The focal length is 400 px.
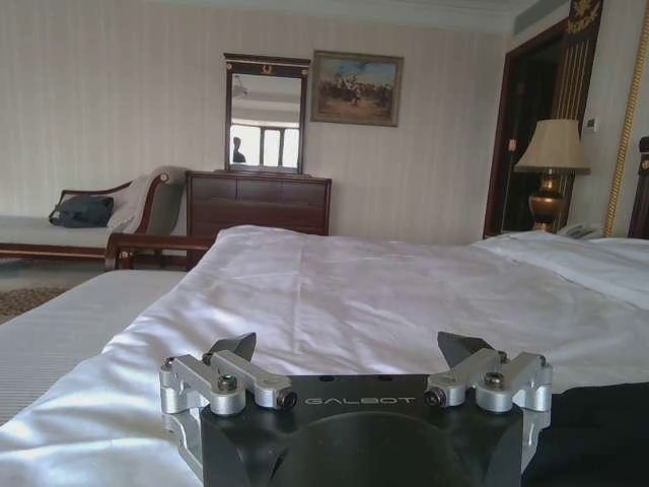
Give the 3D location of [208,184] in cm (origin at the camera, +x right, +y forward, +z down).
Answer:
(-94.0, 317.4, -51.8)

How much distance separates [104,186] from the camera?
3.57 metres

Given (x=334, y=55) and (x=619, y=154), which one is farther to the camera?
(x=334, y=55)

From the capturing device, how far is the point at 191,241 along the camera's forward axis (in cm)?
175.7

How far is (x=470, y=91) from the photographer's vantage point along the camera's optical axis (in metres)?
3.69

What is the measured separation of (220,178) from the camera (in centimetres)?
317.3

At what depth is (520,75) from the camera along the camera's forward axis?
11.620ft

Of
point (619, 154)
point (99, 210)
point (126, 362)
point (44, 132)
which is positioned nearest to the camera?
point (126, 362)

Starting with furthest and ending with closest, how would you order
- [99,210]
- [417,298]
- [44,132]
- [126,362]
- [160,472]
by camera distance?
[44,132]
[99,210]
[417,298]
[126,362]
[160,472]

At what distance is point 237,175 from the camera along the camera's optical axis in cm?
318.0

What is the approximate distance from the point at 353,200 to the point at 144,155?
1.93 metres

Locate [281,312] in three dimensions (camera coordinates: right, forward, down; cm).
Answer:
(-8.2, 72.7, 11.6)

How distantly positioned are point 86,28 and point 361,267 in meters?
3.59

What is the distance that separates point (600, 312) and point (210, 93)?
3436 millimetres

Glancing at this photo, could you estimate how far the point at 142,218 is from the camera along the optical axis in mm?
2917

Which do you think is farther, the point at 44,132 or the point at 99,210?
the point at 44,132

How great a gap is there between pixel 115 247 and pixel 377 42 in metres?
2.93

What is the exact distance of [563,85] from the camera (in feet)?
9.14

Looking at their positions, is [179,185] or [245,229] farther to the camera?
[179,185]

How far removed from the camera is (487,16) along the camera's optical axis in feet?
11.75

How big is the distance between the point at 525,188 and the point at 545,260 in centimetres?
259.8

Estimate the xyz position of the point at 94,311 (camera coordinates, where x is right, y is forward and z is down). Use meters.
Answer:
(-0.697, 1.194, 0.188)

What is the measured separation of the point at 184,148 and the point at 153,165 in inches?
12.45
